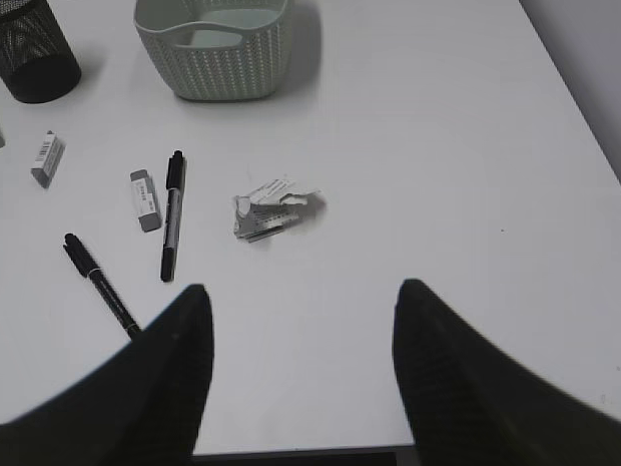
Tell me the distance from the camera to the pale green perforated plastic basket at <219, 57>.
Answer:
17.9 inches
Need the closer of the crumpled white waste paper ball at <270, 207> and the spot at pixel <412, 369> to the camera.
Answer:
the spot at pixel <412, 369>
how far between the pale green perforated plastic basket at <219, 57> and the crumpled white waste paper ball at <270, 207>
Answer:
6.2 inches
